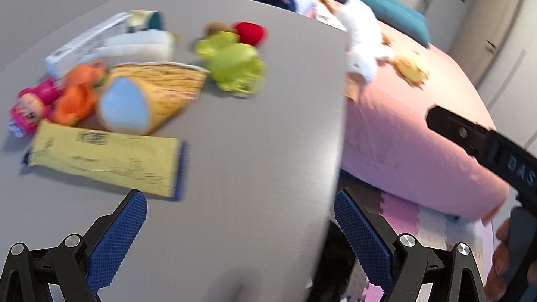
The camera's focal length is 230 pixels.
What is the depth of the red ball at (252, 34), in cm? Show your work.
Actual span ≈ 4.1 cm
Endpoints: (234, 29), (265, 38)
Apparent span = √((265 − 234)² + (38 − 29)²) = 32 px
Depth = focal length × actual span ÷ apparent span = 230 × 4.1 ÷ 32 = 29.5 cm
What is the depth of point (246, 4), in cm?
40.5
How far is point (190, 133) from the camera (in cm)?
19.0
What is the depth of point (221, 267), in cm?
12.7
